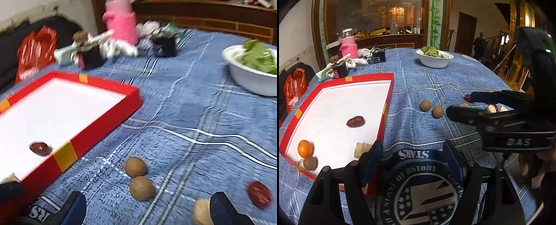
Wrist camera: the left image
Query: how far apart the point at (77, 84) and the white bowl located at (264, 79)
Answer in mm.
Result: 332 millimetres
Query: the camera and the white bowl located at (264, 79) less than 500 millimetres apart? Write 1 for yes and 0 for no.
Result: 1
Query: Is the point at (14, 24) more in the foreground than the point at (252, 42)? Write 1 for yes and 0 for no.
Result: 0
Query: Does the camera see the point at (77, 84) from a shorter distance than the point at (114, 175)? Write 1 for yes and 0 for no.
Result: 0
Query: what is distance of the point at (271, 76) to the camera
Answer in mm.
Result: 244 millimetres
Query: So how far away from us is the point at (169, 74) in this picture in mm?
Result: 370 millimetres
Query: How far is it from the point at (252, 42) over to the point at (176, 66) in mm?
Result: 159 millimetres
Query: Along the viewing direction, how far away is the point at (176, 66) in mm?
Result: 398 millimetres
